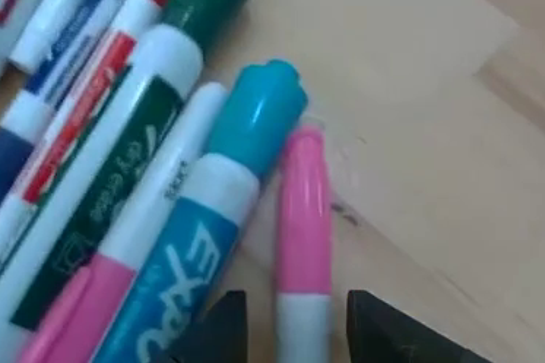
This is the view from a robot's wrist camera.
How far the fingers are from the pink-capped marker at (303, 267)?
About 10 millimetres.
